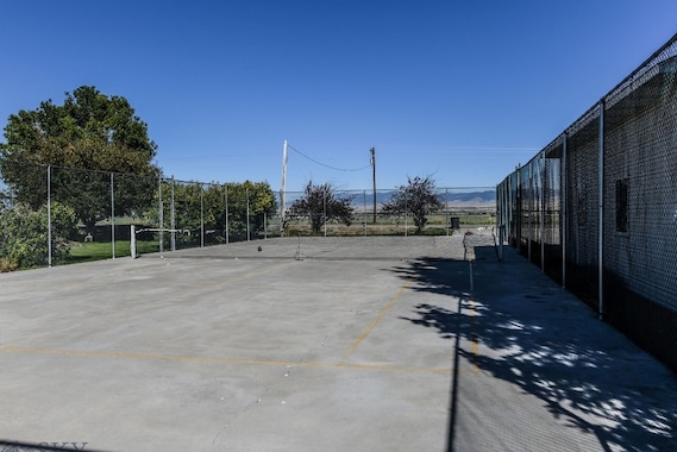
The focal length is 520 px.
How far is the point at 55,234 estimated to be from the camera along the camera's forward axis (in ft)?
56.4

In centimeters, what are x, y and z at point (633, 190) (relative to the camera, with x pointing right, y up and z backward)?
(555, 66, -994)

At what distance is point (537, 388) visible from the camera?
15.9 ft

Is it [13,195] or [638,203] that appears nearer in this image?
[638,203]

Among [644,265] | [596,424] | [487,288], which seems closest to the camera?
[596,424]

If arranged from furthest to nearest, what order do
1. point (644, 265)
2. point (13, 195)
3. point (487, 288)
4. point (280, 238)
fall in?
point (280, 238) > point (13, 195) > point (487, 288) > point (644, 265)

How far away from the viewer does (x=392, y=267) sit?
1559 cm

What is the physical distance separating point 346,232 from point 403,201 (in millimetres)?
4537

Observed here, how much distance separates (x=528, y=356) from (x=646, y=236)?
4.34 m

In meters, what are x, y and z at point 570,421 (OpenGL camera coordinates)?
(1.81, -1.53, -4.09)

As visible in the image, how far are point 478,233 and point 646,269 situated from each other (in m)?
27.5

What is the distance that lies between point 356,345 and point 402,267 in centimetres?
928

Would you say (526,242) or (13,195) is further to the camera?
(526,242)

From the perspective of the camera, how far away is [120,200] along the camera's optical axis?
24.2 meters

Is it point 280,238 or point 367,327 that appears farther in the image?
point 280,238

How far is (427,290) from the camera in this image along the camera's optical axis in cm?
1083

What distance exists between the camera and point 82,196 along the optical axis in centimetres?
2225

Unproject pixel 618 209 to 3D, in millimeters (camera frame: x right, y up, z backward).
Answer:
(5804, 332, -10956)

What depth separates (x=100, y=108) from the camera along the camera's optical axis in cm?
3839

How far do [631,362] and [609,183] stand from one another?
552 cm

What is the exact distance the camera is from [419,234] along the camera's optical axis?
114 ft

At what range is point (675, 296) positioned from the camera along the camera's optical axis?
6979 mm

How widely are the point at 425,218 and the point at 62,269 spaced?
2485cm
